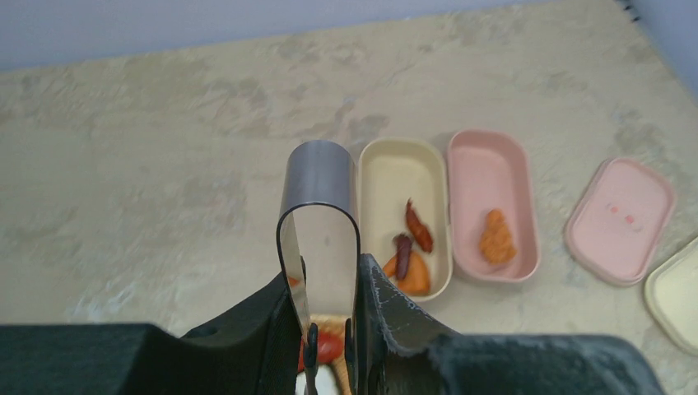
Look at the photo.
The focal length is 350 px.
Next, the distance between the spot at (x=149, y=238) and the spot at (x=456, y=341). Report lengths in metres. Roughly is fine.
The 3D distance between the spot at (x=149, y=238) and the spot at (x=456, y=341) comes to 0.43 metres.
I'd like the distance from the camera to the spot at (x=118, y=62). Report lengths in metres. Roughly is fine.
The depth at the spot at (x=118, y=62) is 0.48 metres.
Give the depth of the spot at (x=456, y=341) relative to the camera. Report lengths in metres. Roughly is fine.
The z-distance from the camera to the spot at (x=456, y=341) is 0.03 metres.
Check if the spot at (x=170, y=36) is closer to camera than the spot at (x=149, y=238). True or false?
false
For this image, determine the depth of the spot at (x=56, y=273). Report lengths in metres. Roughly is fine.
The estimated depth of the spot at (x=56, y=273) from the camera is 0.37 metres.
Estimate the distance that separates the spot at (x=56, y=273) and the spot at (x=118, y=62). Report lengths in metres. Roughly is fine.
The spot at (x=56, y=273) and the spot at (x=118, y=62) are 0.29 metres apart.
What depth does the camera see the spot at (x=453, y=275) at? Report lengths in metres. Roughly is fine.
In camera coordinates, the spot at (x=453, y=275) has a depth of 0.41 metres.
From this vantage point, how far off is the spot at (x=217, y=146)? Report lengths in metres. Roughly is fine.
The camera sees the spot at (x=217, y=146) at a depth of 0.45 metres.
